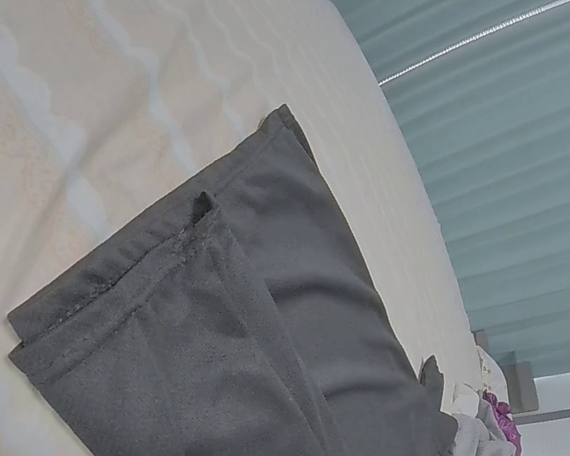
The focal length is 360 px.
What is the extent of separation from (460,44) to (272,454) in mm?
1730

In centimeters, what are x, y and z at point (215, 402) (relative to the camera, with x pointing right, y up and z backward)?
(-2.9, -7.9, -15.2)

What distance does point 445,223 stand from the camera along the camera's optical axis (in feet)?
5.723

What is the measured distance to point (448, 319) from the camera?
0.903 metres

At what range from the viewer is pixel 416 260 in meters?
0.702

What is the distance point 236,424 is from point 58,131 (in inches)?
6.19

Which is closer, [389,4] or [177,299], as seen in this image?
[177,299]

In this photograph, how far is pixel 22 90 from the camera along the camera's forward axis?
124 millimetres

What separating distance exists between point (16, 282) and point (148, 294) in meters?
0.053

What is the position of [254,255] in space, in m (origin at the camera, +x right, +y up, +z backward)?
(-0.018, -0.016, -0.219)

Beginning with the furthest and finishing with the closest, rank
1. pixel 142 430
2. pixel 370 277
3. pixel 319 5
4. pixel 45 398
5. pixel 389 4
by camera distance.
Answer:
pixel 389 4 → pixel 319 5 → pixel 370 277 → pixel 142 430 → pixel 45 398

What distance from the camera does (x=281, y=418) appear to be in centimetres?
18.8

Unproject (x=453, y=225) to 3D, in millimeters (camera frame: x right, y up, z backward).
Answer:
(798, 30, -1732)

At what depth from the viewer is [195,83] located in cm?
23.8

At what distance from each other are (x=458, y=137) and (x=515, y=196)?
0.373m

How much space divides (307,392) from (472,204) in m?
1.707

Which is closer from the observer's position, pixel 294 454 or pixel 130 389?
pixel 130 389

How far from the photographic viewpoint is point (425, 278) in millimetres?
735

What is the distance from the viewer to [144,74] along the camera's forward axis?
194 millimetres

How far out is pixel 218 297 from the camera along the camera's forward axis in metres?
0.173

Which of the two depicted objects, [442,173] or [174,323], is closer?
[174,323]

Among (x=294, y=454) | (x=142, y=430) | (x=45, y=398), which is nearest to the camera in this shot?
(x=45, y=398)

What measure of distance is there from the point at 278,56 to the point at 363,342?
323 mm
